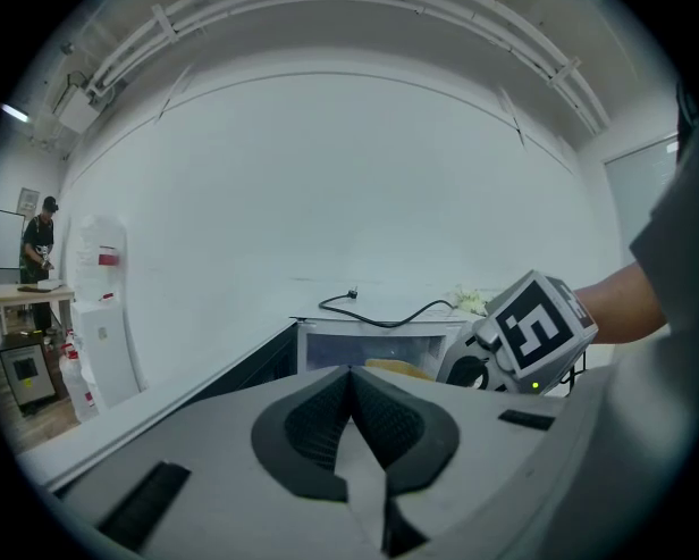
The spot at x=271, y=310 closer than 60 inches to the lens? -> Yes.
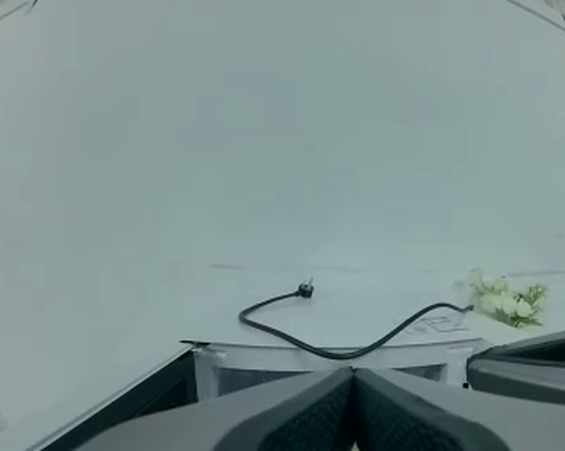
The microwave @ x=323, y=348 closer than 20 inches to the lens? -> Yes.
